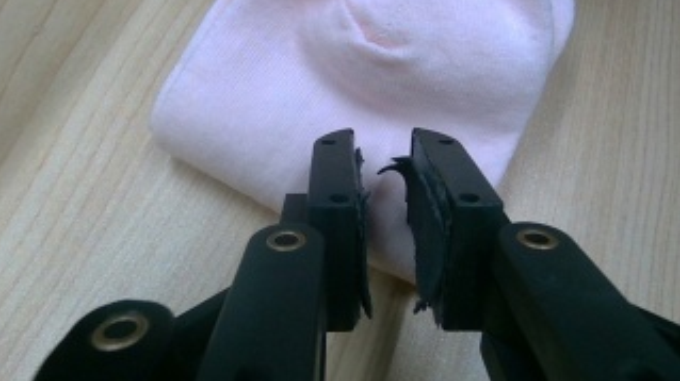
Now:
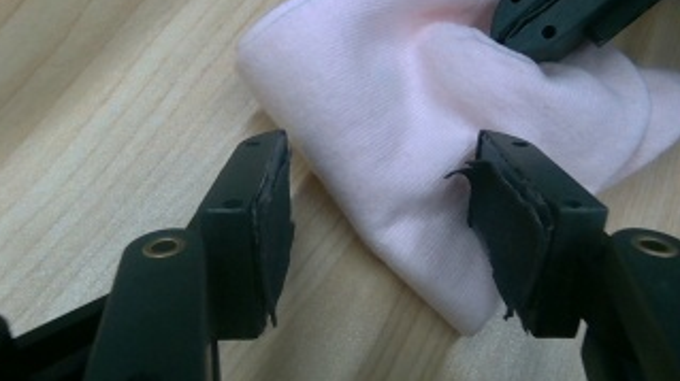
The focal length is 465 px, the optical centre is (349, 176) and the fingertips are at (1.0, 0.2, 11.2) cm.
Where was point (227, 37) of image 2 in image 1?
[147, 82]
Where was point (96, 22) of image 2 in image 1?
[22, 92]
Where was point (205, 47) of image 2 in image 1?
[128, 96]
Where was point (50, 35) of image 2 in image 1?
out of view
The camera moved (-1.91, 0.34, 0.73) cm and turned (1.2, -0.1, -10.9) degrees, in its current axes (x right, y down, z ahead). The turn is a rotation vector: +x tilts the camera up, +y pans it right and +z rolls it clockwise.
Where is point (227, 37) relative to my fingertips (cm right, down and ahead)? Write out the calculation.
In image 1: (147, 82)
Lens distortion: small
With the camera's turn undone = (147, 82) rotated by (-1.2, 0.1, 10.9) degrees = (169, 56)
Disparity in x = 169 - 227 = -58 px
Pixels from centre = 169 - 349 = -180 px
Depth = (focal length · move right - pixels from centre · move ahead) / disparity = (465 · (-1.91) - (-180) · 0.73) / (-58) = (-888.15 - (-131.4)) / (-58) = -756.75 / (-58) = 13.0 cm
Right of the camera = (x - centre x) · depth / focal length = (227 - 349) · 13.0 / 465 = -3.4 cm
Down from the camera = (y - centre y) · depth / focal length = (37 - 176) · 13.0 / 465 = -3.9 cm
Offset = (right, down, depth) - fingertips = (-3.4, -3.9, 13.0) - (1.0, 0.2, 11.2) = (-4.4, -4.1, 1.8) cm
Would closing now pinch that exact spot? no
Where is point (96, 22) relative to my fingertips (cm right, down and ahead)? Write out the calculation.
In image 1: (22, 92)
Lens distortion: small
With the camera's turn undone = (22, 92) rotated by (-1.2, 0.1, 10.9) degrees = (46, 42)
Disparity in x = 46 - 96 = -50 px
Pixels from centre = 46 - 349 = -303 px
Depth = (focal length · move right - pixels from centre · move ahead) / disparity = (465 · (-1.91) - (-303) · 0.73) / (-50) = (-888.15 - (-221.19)) / (-50) = -666.96 / (-50) = 13.3 cm
Right of the camera = (x - centre x) · depth / focal length = (96 - 349) · 13.3 / 465 = -7.2 cm
Down from the camera = (y - centre y) · depth / focal length = (22 - 176) · 13.3 / 465 = -4.4 cm
Offset = (right, down, depth) - fingertips = (-7.2, -4.4, 13.3) - (1.0, 0.2, 11.2) = (-8.2, -4.6, 2.1) cm
Would closing now pinch that exact spot? no
